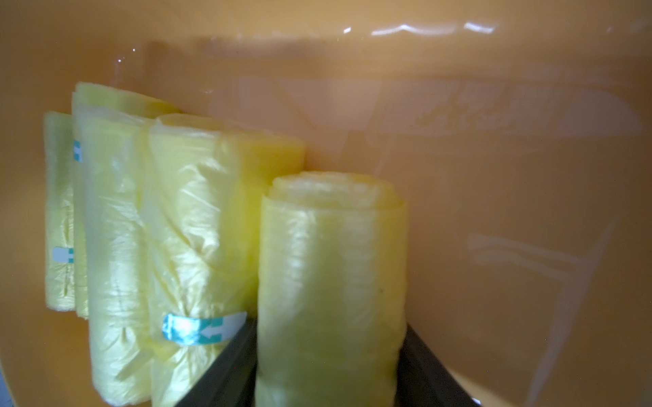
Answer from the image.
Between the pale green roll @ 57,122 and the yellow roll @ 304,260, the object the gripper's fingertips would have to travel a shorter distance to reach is the yellow roll.
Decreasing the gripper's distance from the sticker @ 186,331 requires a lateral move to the left.
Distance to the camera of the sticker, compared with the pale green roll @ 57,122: closer.
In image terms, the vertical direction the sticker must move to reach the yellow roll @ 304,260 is up.
